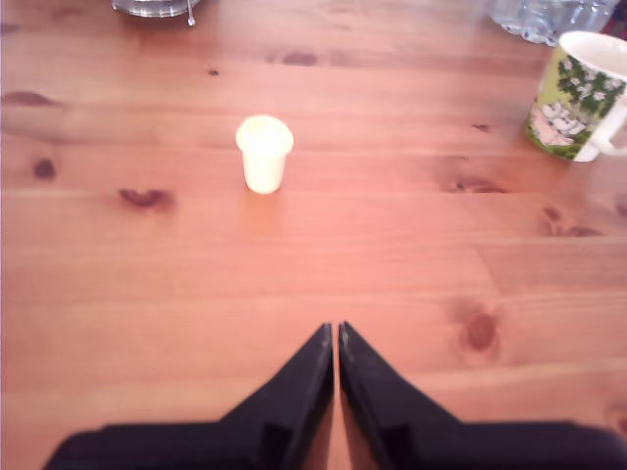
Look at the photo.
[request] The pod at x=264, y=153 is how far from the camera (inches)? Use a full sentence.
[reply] Looking through the camera, the pod at x=264, y=153 is about 11.0 inches away.
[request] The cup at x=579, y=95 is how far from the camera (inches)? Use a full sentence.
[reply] Looking through the camera, the cup at x=579, y=95 is about 13.9 inches away.
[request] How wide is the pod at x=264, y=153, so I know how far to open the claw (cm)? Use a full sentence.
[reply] The breadth of the pod at x=264, y=153 is about 3.2 centimetres.
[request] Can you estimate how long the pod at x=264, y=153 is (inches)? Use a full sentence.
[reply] The longest measurement of the pod at x=264, y=153 is around 2.0 inches.
